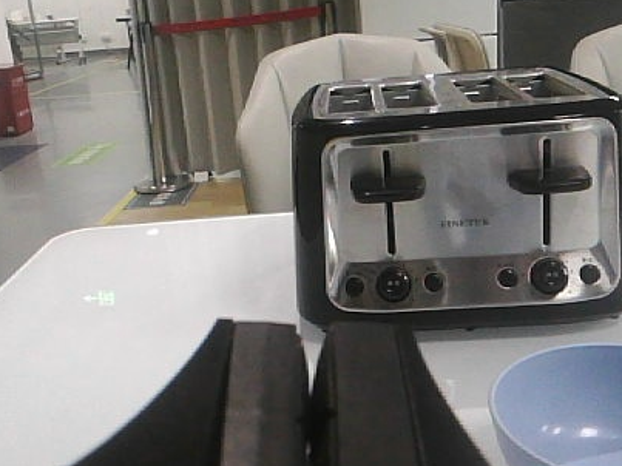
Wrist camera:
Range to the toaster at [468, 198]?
55.7cm

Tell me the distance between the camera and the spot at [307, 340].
60.4cm

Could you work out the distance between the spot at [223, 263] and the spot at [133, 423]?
70.6cm

